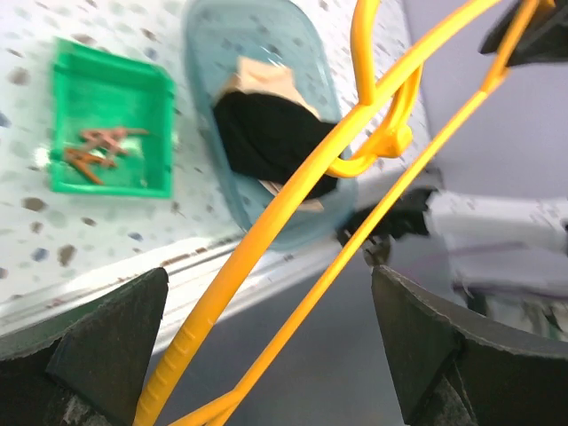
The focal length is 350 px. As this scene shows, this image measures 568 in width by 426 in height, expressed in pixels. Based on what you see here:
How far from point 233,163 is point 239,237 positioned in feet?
0.387

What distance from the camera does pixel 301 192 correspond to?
0.112 metres

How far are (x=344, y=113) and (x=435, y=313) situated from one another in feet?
2.139

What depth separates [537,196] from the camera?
73.2cm

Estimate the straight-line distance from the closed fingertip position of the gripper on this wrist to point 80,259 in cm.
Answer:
36.4

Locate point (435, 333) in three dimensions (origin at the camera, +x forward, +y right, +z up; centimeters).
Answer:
(8.7, 3.7, -3.0)

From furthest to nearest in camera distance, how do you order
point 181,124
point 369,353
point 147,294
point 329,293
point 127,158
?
point 369,353, point 329,293, point 181,124, point 127,158, point 147,294

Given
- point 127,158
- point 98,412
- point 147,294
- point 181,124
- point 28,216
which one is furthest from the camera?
point 181,124

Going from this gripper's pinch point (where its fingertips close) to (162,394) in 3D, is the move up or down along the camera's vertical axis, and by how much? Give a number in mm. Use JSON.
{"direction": "down", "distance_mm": 33}

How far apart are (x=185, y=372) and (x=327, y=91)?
0.541 metres

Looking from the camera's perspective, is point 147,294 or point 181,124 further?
point 181,124

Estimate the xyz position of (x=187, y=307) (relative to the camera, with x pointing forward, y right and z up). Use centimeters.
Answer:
(48.8, -14.4, -13.0)

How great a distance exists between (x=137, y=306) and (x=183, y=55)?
1.578 feet

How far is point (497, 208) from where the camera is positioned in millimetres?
505

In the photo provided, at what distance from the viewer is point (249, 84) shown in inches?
20.96

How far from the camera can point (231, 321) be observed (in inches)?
20.68

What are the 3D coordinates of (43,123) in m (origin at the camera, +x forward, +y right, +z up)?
(0.400, -0.288, 0.108)

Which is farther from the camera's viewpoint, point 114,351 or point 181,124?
point 181,124

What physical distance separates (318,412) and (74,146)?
568mm

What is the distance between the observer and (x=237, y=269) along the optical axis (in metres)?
0.105

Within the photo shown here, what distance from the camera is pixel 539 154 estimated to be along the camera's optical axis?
2.326ft

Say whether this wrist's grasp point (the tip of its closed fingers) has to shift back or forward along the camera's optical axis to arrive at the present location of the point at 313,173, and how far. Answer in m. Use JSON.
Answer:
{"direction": "back", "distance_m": 0.034}

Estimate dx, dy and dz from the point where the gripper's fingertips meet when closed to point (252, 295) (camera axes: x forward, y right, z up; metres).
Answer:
(0.400, -0.051, -0.101)

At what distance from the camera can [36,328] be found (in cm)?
37.3

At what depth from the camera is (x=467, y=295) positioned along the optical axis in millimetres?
889

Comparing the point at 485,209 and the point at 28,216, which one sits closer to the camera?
the point at 28,216

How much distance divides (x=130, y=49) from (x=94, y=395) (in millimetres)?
487
